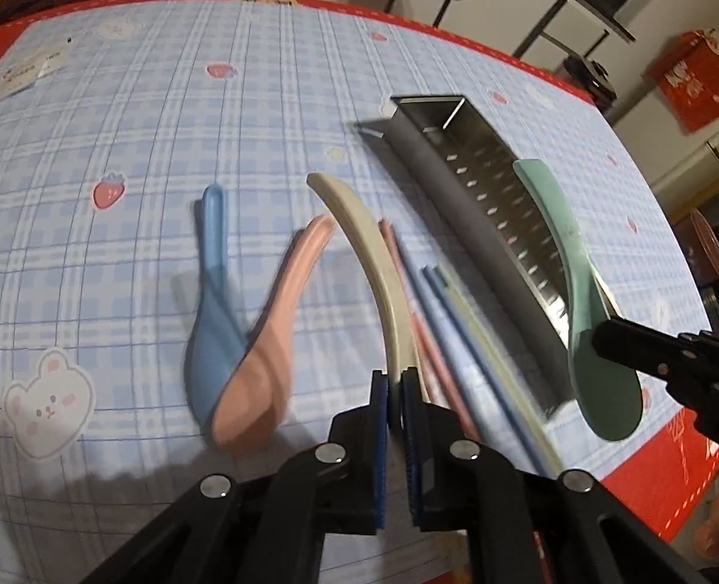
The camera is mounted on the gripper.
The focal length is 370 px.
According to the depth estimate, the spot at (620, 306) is 329 mm from the camera.
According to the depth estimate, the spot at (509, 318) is 263 mm from the camera.
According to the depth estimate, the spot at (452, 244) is 274 mm from the camera.
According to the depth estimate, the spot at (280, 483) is 69 mm from the camera.
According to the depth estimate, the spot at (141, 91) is 238 mm from the camera.
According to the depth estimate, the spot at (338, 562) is 157 mm from the camera.
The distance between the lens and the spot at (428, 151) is 261 mm.
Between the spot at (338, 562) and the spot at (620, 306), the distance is 371 mm.
